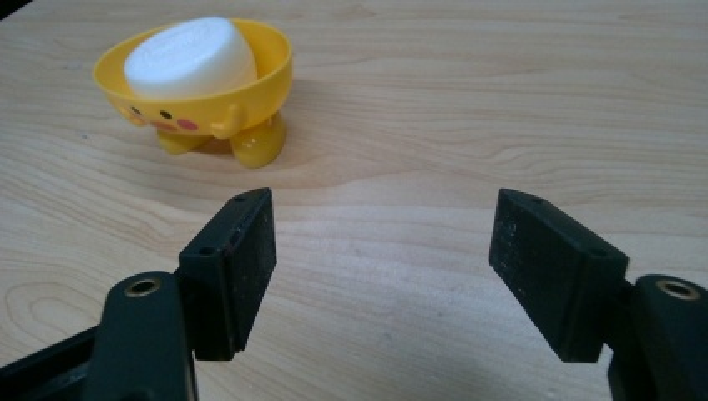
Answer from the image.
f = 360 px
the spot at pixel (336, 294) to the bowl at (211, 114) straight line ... 0.103 m
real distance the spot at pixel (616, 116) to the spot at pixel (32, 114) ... 0.425 m
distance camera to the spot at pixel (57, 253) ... 0.202 m
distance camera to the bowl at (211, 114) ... 0.172 m
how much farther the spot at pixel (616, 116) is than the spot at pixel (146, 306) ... 0.129 m
